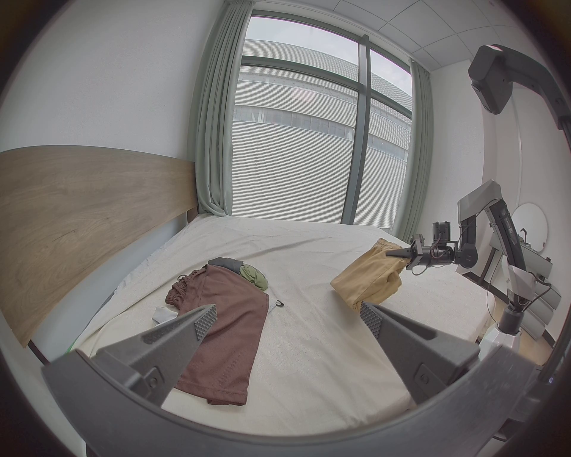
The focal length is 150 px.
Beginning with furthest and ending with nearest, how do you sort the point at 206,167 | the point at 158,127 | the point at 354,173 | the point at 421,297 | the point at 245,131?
the point at 354,173, the point at 245,131, the point at 206,167, the point at 158,127, the point at 421,297

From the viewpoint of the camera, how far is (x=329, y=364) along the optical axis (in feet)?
0.960

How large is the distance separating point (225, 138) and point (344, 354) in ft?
4.952

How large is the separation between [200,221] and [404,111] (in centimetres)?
277.0

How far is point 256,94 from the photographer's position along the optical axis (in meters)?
1.186

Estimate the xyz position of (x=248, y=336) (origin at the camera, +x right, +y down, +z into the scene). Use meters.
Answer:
(-0.094, 0.273, 0.339)

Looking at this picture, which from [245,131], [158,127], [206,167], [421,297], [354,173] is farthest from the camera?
[354,173]

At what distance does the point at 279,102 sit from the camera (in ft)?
4.135

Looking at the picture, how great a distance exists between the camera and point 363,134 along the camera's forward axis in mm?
1409

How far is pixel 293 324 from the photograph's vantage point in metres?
0.411

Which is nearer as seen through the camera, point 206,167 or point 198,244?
point 198,244

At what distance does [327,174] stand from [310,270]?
1.260 m

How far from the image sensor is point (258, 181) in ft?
4.816

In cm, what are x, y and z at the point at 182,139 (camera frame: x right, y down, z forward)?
(-78.4, -67.8, 93.9)

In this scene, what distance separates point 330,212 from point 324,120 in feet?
3.374

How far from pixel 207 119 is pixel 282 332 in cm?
147.8

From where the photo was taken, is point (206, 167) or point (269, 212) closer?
point (206, 167)

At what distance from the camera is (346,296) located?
0.425 m

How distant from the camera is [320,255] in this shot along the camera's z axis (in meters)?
0.854

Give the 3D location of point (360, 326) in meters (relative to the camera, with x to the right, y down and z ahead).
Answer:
(0.236, 0.306, 0.406)

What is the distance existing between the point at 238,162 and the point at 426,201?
247.1 cm

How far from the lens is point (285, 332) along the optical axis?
0.381 metres

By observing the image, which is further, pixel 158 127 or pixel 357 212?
pixel 357 212
